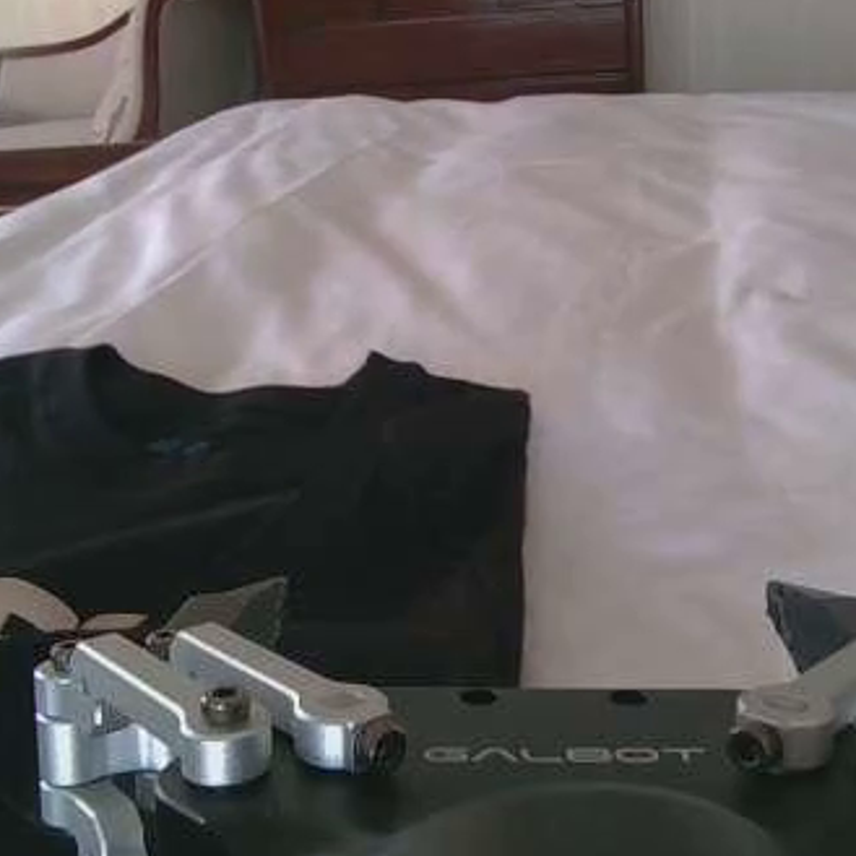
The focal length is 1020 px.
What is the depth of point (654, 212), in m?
0.82
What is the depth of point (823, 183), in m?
0.80
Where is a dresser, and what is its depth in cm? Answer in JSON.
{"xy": [511, 9], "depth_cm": 289.9}
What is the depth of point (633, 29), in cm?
285.6
